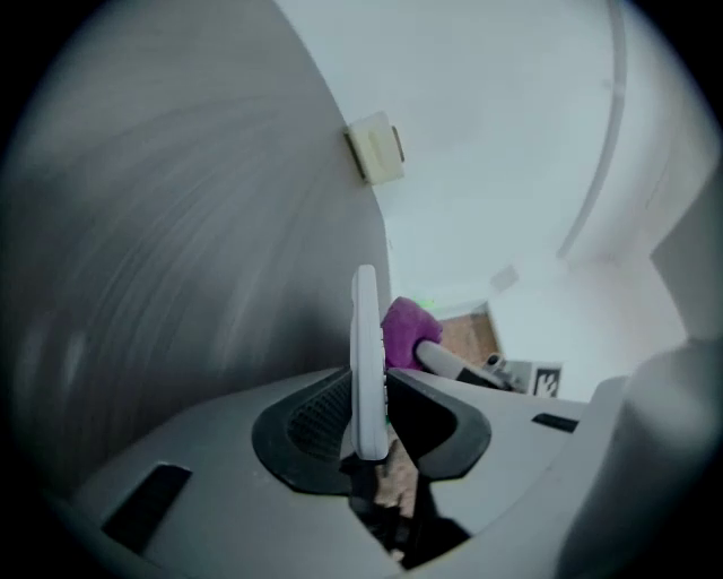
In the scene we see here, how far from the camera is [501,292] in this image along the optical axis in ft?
3.718

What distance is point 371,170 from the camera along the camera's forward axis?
46.6cm

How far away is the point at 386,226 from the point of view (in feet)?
2.742

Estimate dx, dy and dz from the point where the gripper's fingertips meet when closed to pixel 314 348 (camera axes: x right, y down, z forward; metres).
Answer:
(-0.047, -0.005, 0.016)

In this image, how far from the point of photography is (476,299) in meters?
1.213

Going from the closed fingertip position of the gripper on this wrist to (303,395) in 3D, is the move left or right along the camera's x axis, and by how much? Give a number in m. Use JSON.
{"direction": "left", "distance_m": 0.036}

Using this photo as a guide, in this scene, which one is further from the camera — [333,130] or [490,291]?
[490,291]

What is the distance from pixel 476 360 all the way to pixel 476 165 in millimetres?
1314

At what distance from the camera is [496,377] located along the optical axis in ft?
0.462

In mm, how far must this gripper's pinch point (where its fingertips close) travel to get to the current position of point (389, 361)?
55

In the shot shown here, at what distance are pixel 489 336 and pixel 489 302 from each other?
0.283 m

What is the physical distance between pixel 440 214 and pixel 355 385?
0.875 m

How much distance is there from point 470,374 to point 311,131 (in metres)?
0.358

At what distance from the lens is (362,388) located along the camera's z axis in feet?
0.323

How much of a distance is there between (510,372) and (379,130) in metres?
0.588

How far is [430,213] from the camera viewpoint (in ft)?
2.506

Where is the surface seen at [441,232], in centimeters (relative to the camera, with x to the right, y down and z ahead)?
(41.7, -29.7, 85.8)

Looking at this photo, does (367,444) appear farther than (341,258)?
No

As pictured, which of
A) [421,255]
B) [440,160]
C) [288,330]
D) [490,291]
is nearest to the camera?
[288,330]

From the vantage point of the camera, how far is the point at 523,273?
1.002 metres

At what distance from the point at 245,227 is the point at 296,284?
2.05 inches

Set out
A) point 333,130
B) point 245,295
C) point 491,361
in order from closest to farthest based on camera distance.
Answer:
1. point 245,295
2. point 491,361
3. point 333,130

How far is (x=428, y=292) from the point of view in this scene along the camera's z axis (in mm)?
1332

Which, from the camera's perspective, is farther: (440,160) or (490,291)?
(490,291)

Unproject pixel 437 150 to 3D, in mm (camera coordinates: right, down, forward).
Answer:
(283, -525, 525)

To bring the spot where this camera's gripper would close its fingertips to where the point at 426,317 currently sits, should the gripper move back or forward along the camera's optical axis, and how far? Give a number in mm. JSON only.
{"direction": "forward", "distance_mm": 70}

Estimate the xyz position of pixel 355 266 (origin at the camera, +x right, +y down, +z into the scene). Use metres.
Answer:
(-0.014, -0.032, 0.261)
